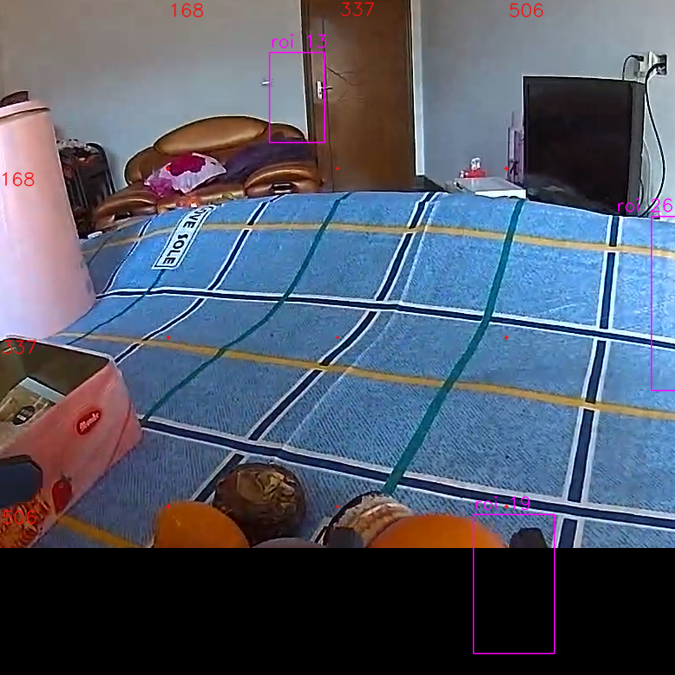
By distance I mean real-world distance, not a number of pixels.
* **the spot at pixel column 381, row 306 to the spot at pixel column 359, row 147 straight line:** 4.25 metres
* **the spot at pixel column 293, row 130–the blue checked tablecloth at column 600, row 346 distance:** 3.83 metres
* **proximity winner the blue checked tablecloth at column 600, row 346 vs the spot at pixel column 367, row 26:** the blue checked tablecloth at column 600, row 346
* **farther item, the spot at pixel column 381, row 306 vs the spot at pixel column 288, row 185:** the spot at pixel column 288, row 185
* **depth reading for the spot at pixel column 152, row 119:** 4.09 metres
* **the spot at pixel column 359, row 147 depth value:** 4.48 metres
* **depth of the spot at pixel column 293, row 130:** 3.92 metres
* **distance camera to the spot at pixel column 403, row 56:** 4.27 metres
